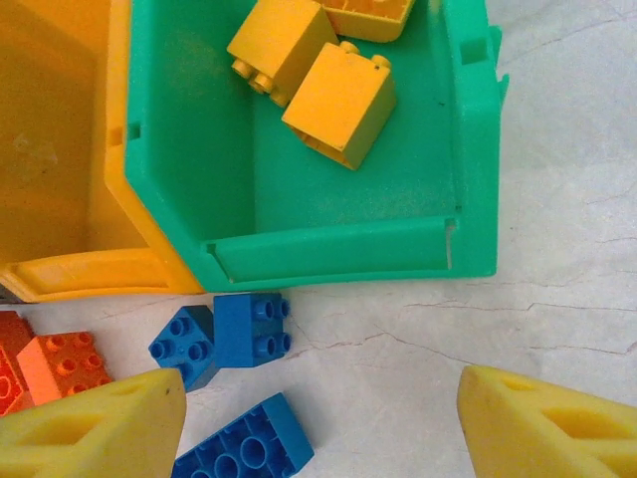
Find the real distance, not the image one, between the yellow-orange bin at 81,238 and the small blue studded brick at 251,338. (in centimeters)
14.6 cm.

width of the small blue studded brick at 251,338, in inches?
1.3 in.

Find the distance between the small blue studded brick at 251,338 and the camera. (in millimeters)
167 mm.

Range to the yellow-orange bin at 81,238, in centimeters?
24.2 cm.

